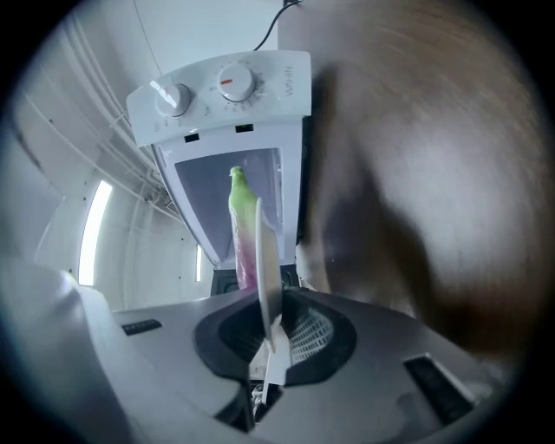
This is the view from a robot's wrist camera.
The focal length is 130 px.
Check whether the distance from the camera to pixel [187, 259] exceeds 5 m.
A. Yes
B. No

B.

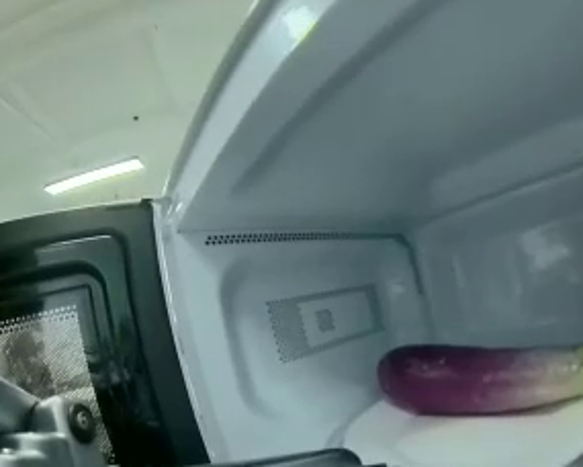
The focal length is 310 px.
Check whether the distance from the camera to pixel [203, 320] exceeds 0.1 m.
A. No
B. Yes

B.

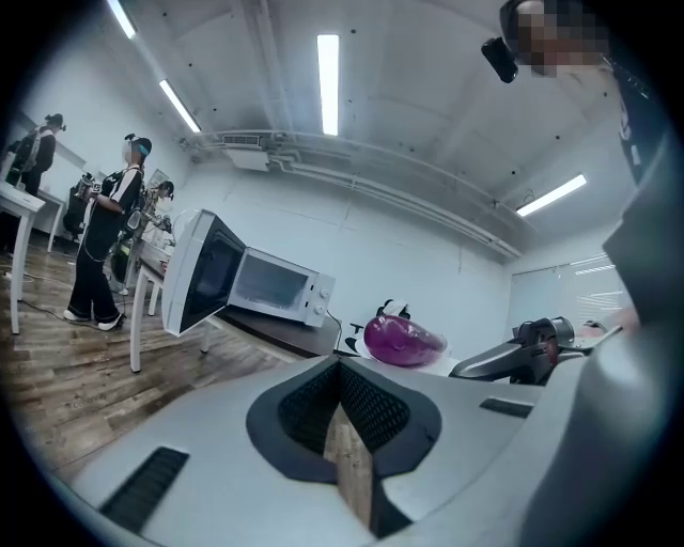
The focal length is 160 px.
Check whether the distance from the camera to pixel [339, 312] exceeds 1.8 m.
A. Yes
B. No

A.

